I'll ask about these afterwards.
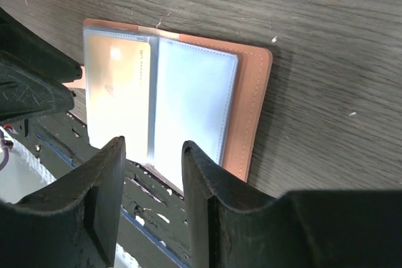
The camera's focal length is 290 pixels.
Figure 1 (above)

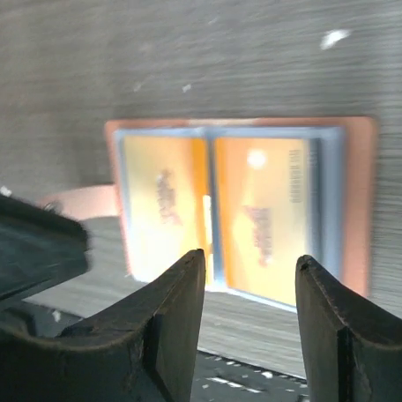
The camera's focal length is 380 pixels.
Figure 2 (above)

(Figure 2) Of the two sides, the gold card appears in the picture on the right.
